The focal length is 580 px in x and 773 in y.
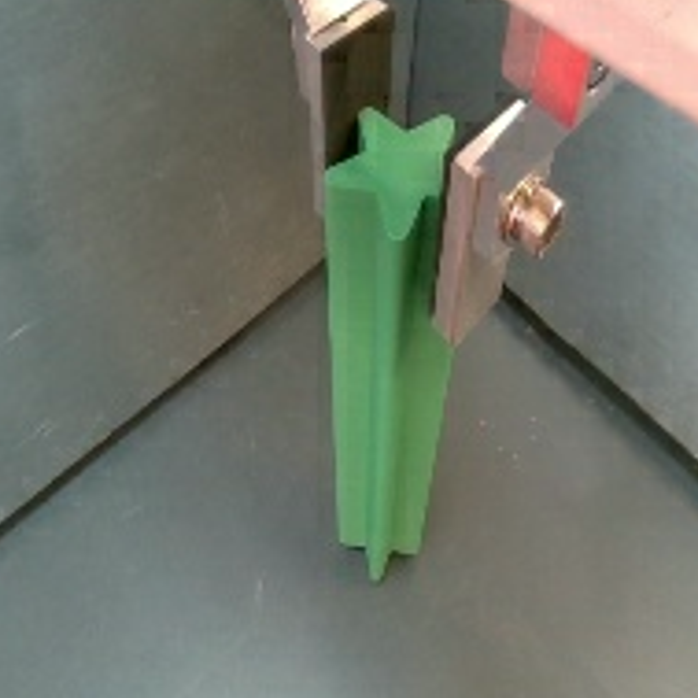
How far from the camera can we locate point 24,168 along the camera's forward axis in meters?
0.253

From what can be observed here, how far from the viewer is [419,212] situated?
134 mm

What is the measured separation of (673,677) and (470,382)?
131mm

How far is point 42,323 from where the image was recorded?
0.848 ft

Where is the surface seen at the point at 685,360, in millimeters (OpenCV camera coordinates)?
(157, 4, 263)

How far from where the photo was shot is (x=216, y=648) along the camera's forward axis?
0.235 m

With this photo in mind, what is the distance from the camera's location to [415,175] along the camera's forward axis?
0.137 metres

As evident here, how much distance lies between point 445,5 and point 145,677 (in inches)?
12.01

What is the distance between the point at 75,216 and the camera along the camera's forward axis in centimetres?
26.4

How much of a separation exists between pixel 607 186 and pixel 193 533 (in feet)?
0.774

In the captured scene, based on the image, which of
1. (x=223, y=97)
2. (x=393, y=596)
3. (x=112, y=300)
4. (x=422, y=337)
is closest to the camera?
(x=422, y=337)

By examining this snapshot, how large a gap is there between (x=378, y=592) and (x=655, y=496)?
0.134 meters

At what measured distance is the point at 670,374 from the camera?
26.6 cm

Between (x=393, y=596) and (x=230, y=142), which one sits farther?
(x=230, y=142)

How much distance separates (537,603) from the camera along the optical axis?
0.241 m

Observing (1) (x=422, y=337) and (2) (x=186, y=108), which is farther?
(2) (x=186, y=108)

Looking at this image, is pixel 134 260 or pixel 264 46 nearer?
pixel 134 260

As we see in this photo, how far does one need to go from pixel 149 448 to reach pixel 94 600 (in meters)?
0.057

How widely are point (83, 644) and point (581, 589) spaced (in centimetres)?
20.9

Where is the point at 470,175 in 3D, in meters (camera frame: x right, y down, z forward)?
(0.023, -0.024, 0.107)

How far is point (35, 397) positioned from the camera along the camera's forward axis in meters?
0.258

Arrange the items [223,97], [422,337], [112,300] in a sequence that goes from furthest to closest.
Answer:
[223,97] → [112,300] → [422,337]

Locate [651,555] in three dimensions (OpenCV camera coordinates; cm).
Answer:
(13.4, 6.9, 24.9)
